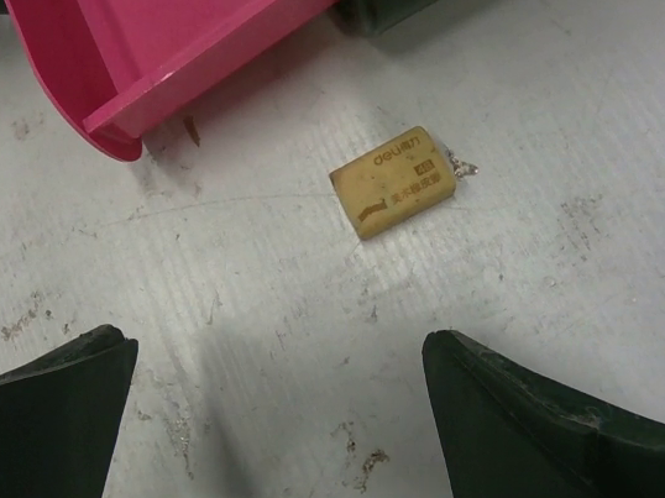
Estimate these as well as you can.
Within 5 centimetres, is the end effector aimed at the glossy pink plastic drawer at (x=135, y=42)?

No.

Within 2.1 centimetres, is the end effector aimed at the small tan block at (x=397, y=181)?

No.

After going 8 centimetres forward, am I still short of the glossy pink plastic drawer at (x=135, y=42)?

Yes.

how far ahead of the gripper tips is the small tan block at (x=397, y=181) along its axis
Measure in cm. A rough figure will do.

About 4 centimetres.

